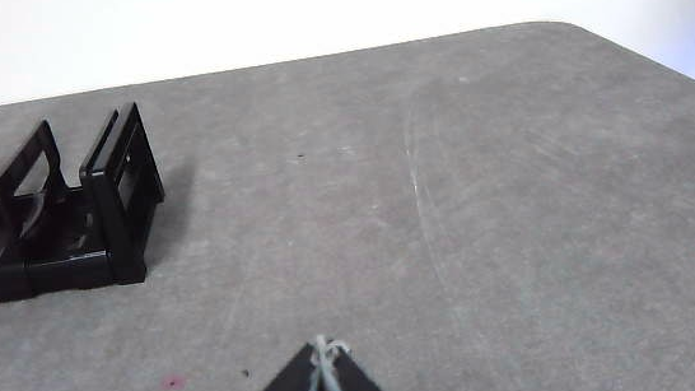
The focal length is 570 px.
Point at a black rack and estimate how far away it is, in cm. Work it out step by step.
Location: (13, 246)
Edge pixels: (22, 146), (42, 292)
Apparent span = √((42 - 22)² + (292 - 146)²) = 147 px
Physical span ≈ 9.6 cm
Distance from the camera = focal length × physical span / apparent span = 570 × 9.6 / 147 = 37.2 cm
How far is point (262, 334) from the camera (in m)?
0.311
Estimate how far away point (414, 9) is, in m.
0.713
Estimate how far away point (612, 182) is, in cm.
39.8
